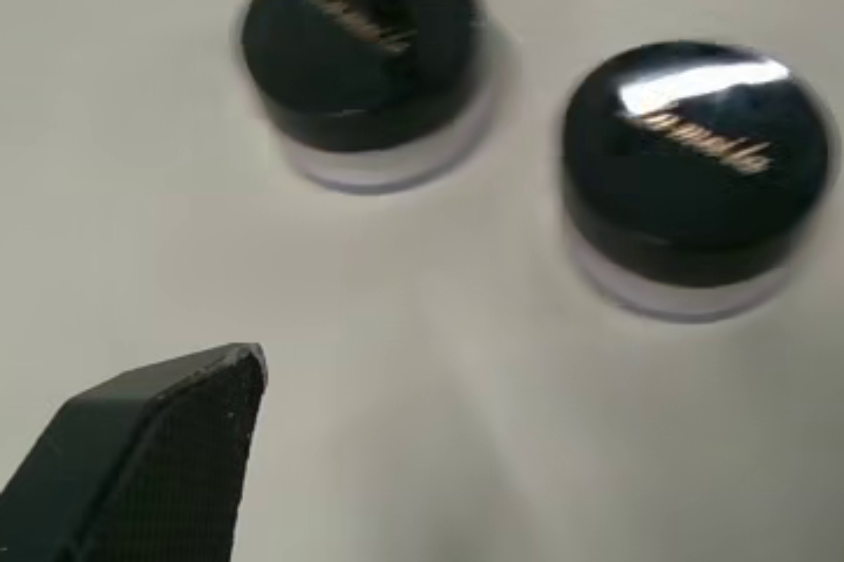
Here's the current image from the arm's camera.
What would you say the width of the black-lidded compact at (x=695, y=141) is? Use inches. Roughly 1.9 inches.
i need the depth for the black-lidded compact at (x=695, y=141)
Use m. Roughly 0.170 meters.
